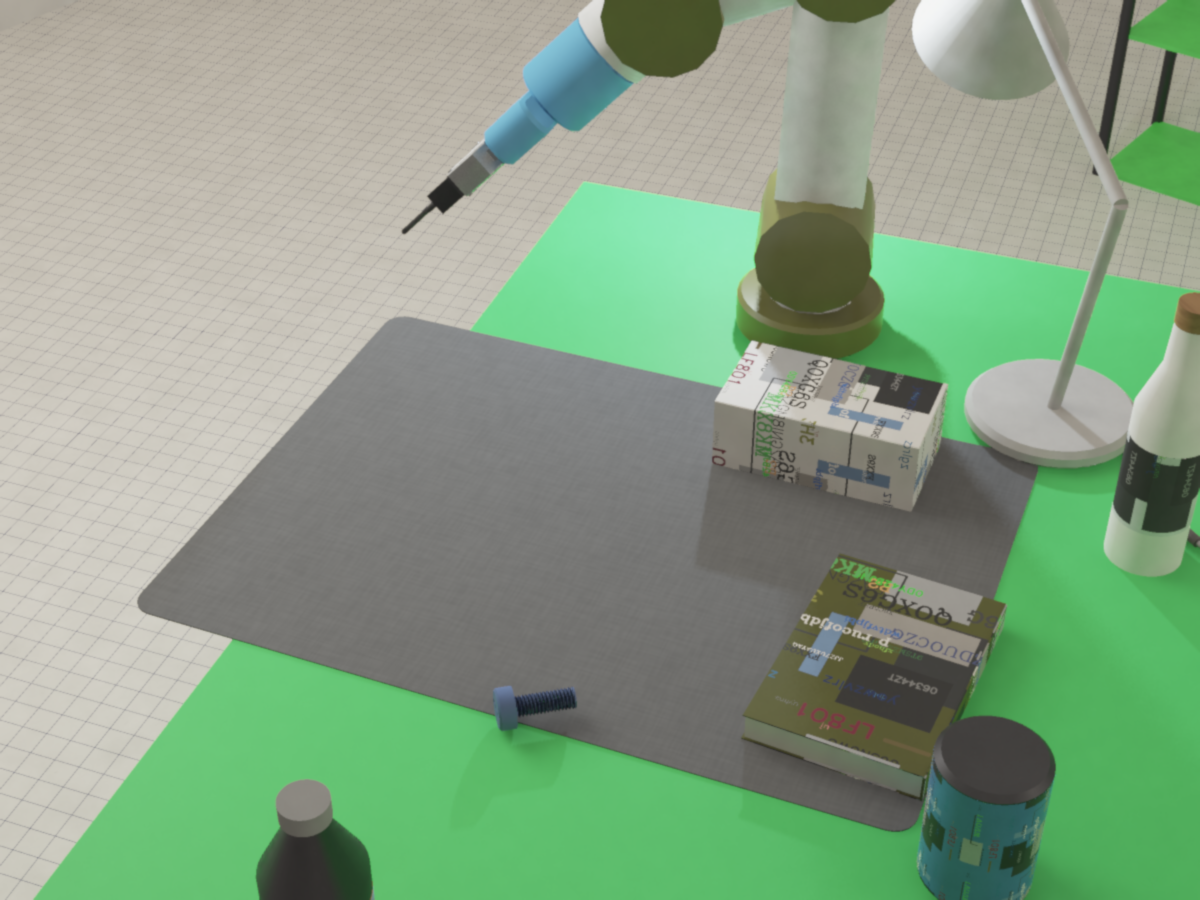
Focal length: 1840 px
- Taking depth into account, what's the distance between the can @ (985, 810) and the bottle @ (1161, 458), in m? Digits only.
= 0.38
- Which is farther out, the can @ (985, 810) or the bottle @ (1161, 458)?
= bottle
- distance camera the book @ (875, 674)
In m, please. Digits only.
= 1.30
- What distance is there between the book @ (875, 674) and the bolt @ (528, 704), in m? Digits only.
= 0.25
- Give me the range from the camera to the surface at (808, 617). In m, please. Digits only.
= 1.35
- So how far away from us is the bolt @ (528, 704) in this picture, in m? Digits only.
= 1.28
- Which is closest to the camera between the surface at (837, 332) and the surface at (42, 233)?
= surface at (837, 332)
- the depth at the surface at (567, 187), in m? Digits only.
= 3.20
